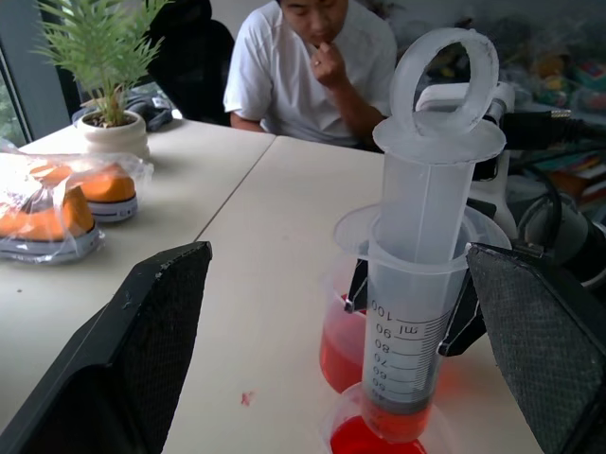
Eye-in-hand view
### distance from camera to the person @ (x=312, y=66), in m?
approx. 0.870 metres

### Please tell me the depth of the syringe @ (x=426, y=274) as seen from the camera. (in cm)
approx. 13.1 centimetres

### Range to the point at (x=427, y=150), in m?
approx. 0.109 metres

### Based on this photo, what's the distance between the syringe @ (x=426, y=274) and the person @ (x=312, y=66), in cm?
approx. 83.9 centimetres

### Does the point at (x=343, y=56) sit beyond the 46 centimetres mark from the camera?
yep

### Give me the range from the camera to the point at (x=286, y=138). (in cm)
approx. 80.9 centimetres

